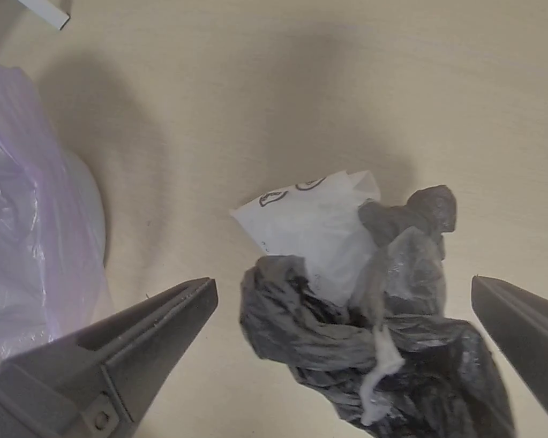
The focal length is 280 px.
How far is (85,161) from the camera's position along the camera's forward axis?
304 millimetres

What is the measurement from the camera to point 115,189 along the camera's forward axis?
0.955ft

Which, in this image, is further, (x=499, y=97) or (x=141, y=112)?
(x=141, y=112)

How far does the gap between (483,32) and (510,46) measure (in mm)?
33

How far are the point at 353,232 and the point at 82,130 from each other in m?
0.337

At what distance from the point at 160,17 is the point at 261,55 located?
0.154 metres

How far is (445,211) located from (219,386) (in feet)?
0.845

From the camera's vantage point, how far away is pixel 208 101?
25.7cm

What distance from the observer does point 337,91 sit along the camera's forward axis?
0.224 meters

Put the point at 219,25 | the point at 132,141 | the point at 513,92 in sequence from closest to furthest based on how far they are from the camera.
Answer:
1. the point at 513,92
2. the point at 219,25
3. the point at 132,141

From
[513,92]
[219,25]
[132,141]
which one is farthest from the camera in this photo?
[132,141]

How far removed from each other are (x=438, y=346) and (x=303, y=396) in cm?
20.2

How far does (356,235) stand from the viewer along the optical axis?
150 mm

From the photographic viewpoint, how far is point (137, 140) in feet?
0.924

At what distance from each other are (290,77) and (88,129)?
0.252m

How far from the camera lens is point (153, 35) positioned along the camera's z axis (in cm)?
27.5

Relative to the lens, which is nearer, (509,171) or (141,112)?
(509,171)

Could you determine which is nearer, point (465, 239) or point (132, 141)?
point (465, 239)

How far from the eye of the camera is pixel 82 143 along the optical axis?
306 millimetres

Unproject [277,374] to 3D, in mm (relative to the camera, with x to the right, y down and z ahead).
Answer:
(-2, 142, 250)

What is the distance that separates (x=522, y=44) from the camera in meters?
0.169

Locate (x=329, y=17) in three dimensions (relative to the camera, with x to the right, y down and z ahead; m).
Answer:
(0.048, -0.195, 0.221)

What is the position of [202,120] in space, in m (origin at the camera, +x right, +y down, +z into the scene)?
(-0.072, -0.091, 0.259)
